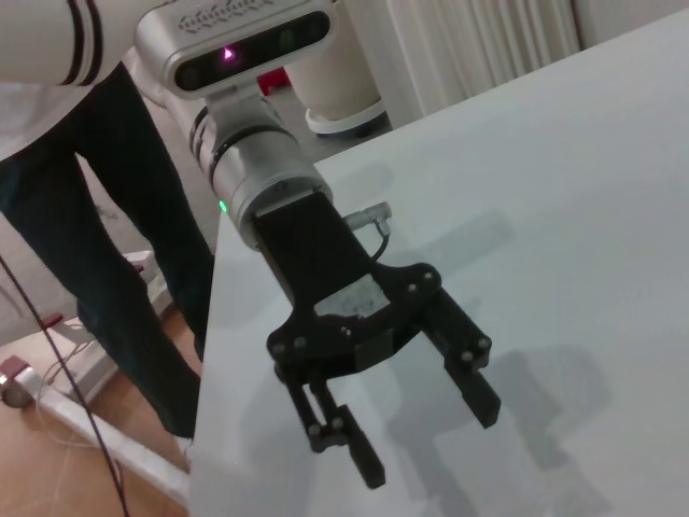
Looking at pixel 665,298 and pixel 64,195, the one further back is pixel 64,195.
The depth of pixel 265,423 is 16.8 inches.
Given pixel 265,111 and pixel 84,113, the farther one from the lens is pixel 84,113.
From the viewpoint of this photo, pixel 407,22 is 66.2 inches away.
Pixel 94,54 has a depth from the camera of 16.2 inches.
